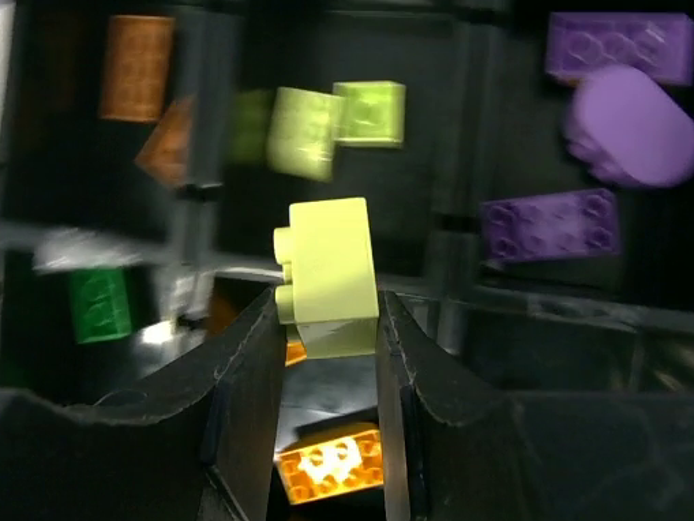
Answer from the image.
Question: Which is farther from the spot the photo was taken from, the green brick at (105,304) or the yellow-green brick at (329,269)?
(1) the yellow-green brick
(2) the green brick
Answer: (2) the green brick

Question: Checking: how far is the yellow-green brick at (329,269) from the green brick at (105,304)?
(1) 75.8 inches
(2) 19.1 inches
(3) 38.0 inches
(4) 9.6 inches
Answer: (4) 9.6 inches

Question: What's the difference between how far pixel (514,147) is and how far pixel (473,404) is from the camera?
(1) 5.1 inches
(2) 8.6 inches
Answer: (2) 8.6 inches

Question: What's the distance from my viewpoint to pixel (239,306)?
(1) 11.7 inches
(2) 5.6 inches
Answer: (1) 11.7 inches

